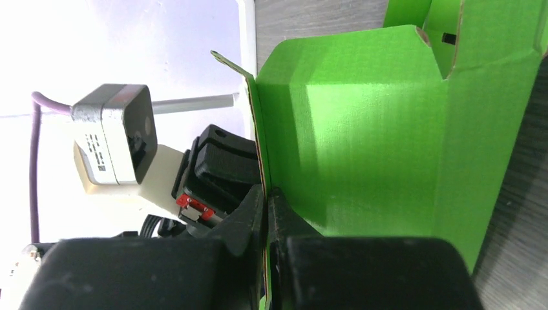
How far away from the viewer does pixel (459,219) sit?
0.099 m
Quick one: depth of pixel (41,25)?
0.523 m
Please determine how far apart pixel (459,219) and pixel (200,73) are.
0.621 m
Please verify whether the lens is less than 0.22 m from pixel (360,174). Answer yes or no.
yes
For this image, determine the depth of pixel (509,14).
0.076 m
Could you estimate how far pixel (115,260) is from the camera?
0.033 m
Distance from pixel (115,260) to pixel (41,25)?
0.695 m
